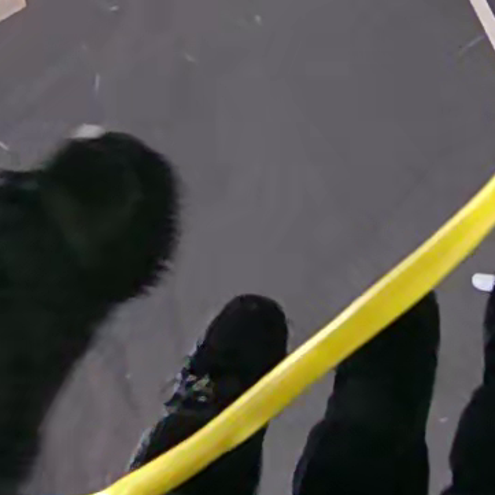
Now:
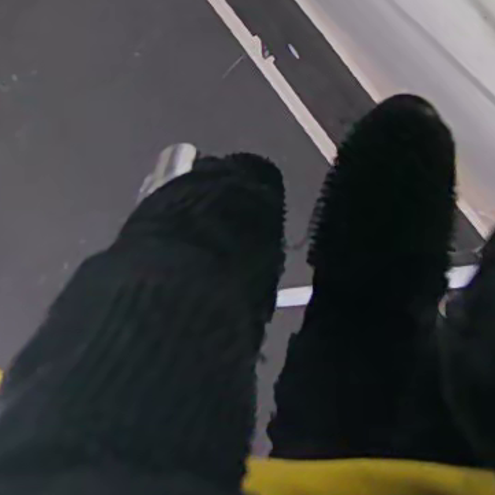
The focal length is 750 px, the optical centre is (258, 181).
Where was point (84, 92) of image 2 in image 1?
[318, 46]
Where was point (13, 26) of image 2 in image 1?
out of view
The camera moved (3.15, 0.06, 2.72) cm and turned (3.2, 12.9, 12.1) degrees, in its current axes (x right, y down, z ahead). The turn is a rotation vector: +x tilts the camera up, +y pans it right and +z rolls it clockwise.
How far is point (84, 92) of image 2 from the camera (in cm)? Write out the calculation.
Same point in image 1: (318, 46)
Lens distortion: small
With the camera's turn undone = (318, 46) rotated by (-3.2, -12.9, -12.1) degrees = (124, 96)
Disparity in x = 124 − 84 = 40 px
Pixels from centre = 124 − 258 = -134 px
Depth = (focal length × move right − pixels from centre × move ahead) ÷ disparity = (750 × 3.15 − (-134) × 2.72) ÷ 40 = (2362.5 − (-364.48)) ÷ 40 = 2726.98 ÷ 40 = 68.2 cm
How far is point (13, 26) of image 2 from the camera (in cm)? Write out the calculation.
Same point in image 1: out of view, so can't triangulate
Depth ≈ 70.3 cm
